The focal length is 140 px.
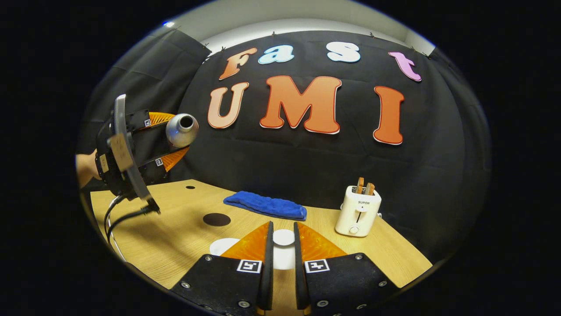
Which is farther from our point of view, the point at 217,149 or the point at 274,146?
the point at 217,149

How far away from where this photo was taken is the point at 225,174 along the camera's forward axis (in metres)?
0.728

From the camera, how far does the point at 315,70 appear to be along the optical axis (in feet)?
1.732

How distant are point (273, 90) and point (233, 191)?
0.637 m

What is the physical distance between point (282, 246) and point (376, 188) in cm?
57.3

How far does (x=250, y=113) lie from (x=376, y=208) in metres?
0.702

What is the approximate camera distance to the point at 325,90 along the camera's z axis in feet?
1.691

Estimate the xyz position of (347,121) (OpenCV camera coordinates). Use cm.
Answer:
(26.7, -18.3, 50.4)

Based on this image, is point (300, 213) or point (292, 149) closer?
point (300, 213)

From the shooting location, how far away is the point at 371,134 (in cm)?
47.2

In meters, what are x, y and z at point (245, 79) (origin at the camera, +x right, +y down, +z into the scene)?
(-0.216, -0.544, 0.670)

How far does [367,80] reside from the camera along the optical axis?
43.8cm

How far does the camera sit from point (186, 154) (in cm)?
84.2

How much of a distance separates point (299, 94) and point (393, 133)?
1.490 ft

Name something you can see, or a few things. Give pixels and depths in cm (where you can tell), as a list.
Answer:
- light wooden table [175,245]
- pale wall [307,13]
- white lid [283,237]
- black cloth [307,162]: 59.5 cm
- bottle [181,130]

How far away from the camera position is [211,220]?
395 mm

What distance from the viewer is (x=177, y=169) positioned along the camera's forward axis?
0.871 metres

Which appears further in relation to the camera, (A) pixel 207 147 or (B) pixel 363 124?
(A) pixel 207 147
